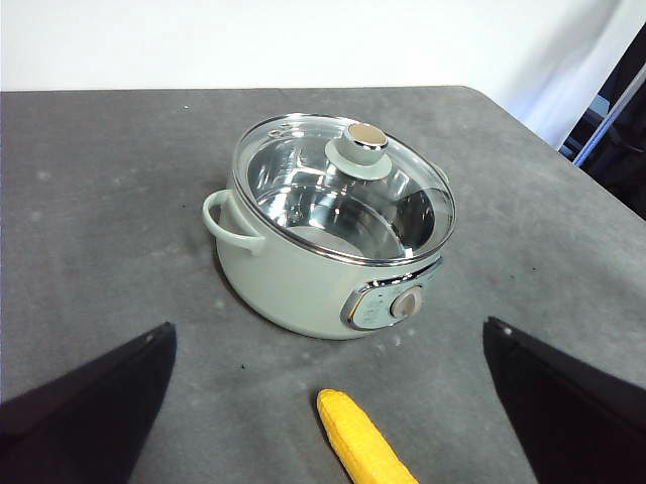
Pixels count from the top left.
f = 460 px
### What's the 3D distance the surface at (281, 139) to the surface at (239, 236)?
15.1 cm.

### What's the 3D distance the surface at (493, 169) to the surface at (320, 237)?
44.7 cm.

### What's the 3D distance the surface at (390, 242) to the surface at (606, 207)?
56.1 cm.

